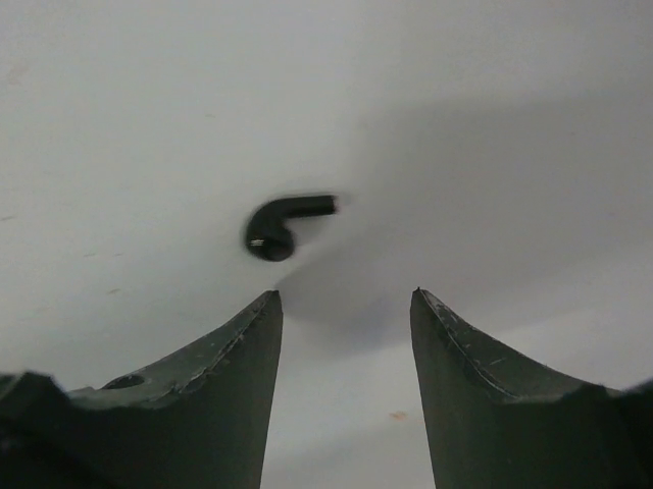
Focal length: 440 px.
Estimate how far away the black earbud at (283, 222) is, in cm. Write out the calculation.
Physical size ≈ 2.5 cm
Endpoints: (252, 253), (312, 195)
Apparent size = √((312 − 252)² + (253 − 195)²) = 83 px
Depth = focal length × physical size / apparent size = 440 × 2.5 / 83 = 13.3 cm
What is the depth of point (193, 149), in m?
0.117
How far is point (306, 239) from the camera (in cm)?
14.2
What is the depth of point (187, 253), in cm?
13.2
